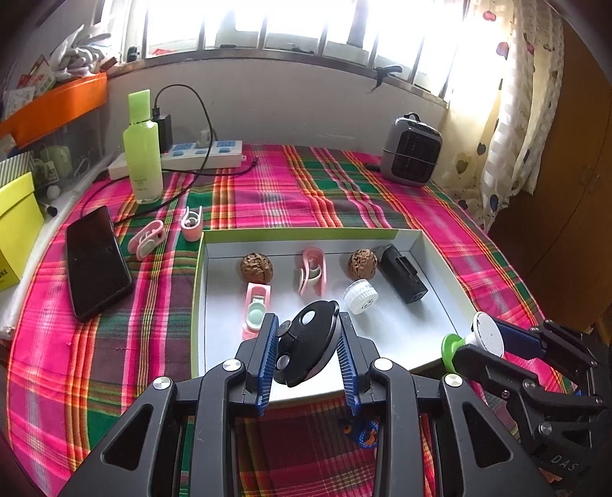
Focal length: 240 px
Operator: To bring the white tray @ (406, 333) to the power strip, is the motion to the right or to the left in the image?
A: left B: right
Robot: A
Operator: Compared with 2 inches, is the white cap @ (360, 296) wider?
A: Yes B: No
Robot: B
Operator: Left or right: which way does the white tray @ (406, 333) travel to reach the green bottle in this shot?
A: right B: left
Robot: B
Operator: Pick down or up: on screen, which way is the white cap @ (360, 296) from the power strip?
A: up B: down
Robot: B
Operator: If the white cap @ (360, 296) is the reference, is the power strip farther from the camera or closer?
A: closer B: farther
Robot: B
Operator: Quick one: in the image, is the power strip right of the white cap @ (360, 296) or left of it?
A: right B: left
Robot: B
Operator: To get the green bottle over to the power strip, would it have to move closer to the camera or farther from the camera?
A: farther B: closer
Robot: A
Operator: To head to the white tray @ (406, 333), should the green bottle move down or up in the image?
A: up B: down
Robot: B
